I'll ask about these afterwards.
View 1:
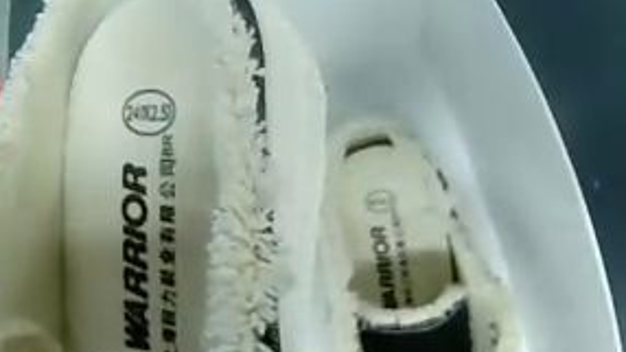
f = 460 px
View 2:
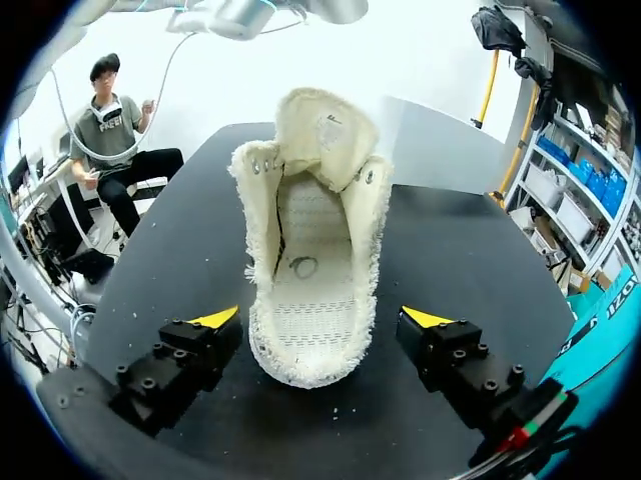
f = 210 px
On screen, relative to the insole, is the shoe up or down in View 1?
down
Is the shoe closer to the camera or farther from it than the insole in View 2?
farther
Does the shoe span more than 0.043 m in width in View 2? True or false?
true
